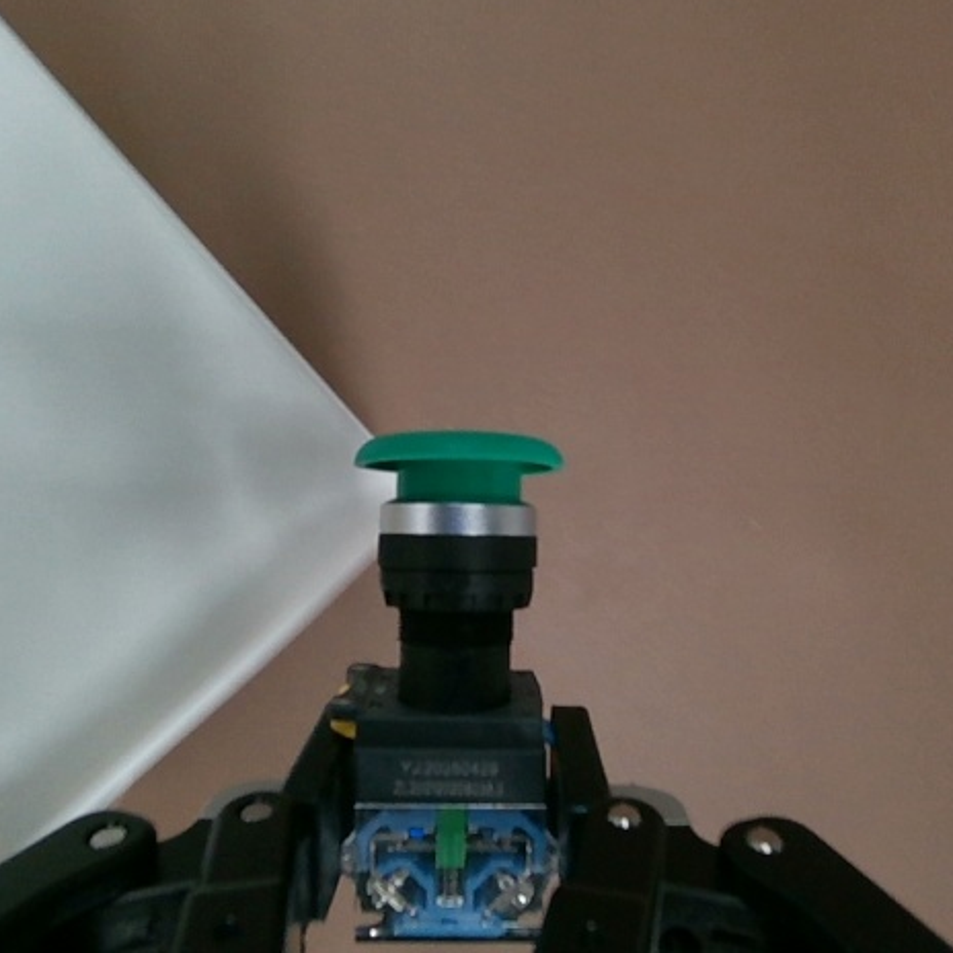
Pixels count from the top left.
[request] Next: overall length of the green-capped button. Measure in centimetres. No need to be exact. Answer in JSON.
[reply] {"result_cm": 4}
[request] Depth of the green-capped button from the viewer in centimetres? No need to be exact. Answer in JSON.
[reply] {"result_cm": 13}
